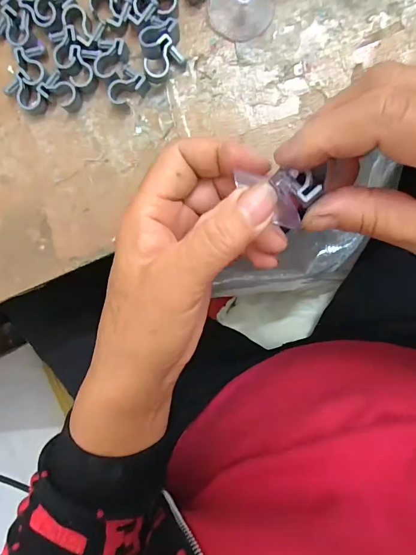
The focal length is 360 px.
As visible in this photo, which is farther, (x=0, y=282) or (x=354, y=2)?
(x=0, y=282)

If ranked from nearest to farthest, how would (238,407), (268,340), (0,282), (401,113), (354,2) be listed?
(401,113)
(354,2)
(0,282)
(238,407)
(268,340)

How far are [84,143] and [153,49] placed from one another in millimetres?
72

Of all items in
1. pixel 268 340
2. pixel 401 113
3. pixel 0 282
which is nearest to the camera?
pixel 401 113

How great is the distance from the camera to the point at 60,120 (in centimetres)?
23.9

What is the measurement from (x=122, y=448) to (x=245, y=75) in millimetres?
233

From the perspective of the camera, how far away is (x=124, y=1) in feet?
0.728

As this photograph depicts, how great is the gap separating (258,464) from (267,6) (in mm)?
296

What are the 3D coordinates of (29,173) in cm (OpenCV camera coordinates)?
(-12.0, -7.0, 24.3)

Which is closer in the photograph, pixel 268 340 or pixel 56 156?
pixel 56 156

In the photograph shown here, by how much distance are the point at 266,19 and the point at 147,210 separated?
0.503ft

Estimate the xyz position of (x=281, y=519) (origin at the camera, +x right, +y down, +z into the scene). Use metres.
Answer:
(0.043, 0.142, 0.212)

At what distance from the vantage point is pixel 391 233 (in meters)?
0.151

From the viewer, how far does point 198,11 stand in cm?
22.5

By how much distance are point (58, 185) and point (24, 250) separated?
0.051 m

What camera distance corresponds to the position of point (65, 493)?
20.6cm

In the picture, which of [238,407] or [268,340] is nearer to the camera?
[238,407]

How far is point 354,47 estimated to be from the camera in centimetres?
21.8

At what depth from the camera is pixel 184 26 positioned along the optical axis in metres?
0.227

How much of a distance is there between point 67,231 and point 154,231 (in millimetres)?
107

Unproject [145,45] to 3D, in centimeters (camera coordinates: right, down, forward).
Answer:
(-3.8, -13.9, 21.7)

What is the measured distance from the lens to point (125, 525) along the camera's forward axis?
22.6cm

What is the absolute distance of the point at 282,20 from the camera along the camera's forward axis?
0.221m
